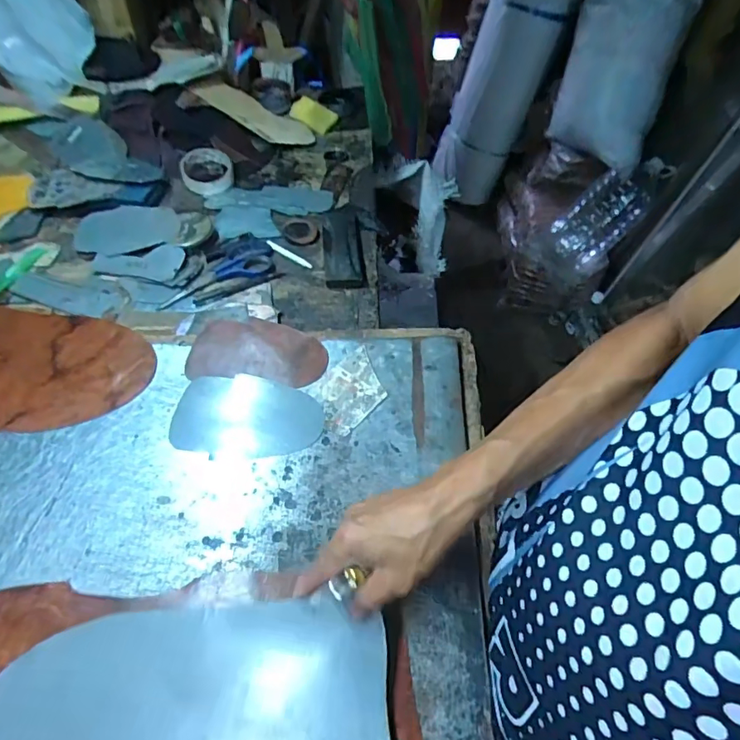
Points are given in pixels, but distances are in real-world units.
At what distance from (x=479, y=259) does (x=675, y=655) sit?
2003 millimetres

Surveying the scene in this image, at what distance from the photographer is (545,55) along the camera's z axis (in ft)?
6.707

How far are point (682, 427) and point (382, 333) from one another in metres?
0.393

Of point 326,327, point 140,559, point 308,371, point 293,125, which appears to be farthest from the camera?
point 293,125

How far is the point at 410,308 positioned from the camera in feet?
4.123

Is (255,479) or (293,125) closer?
(255,479)

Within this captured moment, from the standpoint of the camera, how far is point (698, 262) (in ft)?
5.625

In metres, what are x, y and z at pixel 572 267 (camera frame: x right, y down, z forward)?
(0.683, -0.345, 1.674)

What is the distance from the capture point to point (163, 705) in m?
0.387

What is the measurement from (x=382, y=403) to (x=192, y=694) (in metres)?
0.309

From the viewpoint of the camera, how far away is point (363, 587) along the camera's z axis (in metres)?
0.372

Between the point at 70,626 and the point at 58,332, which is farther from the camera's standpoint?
the point at 58,332

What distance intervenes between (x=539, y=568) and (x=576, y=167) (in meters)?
1.741

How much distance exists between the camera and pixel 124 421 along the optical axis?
0.547m

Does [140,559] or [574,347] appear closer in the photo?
[140,559]

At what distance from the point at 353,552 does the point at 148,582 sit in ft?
0.711

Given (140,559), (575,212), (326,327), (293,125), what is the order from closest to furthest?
(140,559) < (326,327) < (293,125) < (575,212)

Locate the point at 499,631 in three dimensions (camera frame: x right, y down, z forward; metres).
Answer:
(0.091, 0.184, 0.350)

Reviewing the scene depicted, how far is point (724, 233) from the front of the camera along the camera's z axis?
1620 millimetres

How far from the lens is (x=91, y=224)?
750 mm

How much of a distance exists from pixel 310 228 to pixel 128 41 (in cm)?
65.0

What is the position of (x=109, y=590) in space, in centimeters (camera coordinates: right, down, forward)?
(-23.2, 19.6, 44.3)

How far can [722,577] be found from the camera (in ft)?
0.659
